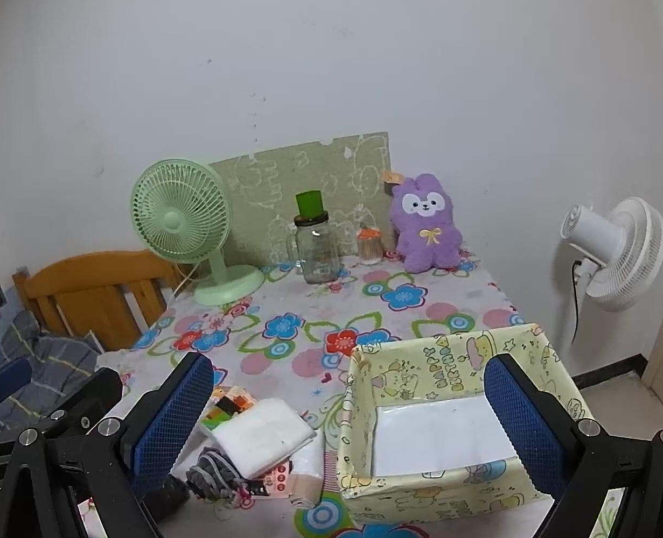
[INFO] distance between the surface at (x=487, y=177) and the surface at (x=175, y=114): 30.7 inches
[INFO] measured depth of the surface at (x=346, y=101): 26.4 inches
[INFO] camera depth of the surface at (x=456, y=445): 11.0 inches
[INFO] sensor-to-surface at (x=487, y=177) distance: 27.9 inches
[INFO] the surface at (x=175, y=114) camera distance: 27.5 inches
